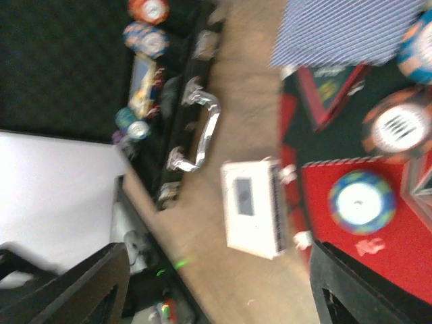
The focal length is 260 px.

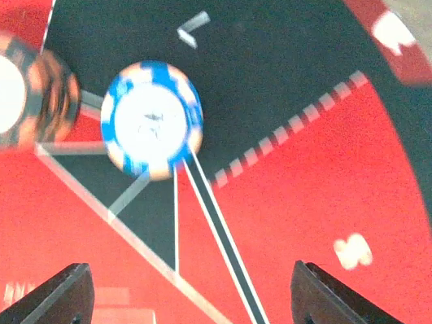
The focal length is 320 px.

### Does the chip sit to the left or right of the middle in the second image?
left

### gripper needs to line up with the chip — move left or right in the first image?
right

